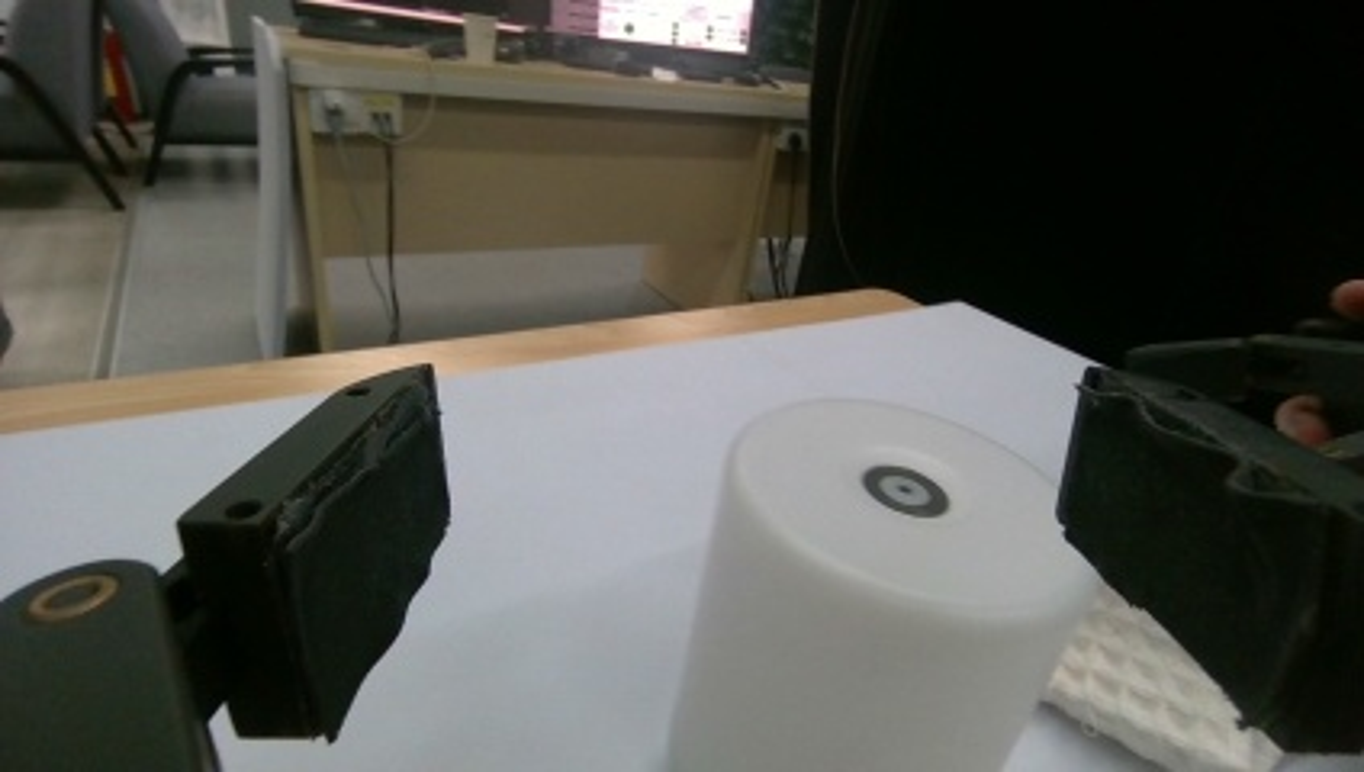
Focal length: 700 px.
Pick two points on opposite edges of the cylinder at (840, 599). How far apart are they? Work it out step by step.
Physical size: about 8.3 cm
Endpoints: (706, 572), (1065, 645)
Apparent size = sqrt((1065 - 706)^2 + (645 - 572)^2) = 366 px
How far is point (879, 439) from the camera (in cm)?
18.9
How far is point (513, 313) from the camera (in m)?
1.898
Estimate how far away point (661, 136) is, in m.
1.766
